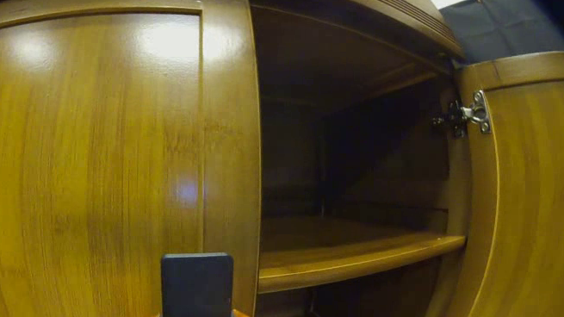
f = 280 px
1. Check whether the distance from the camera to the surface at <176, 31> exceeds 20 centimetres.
nope
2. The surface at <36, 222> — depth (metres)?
about 0.097 metres
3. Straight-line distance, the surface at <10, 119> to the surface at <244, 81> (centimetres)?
about 13.9 centimetres
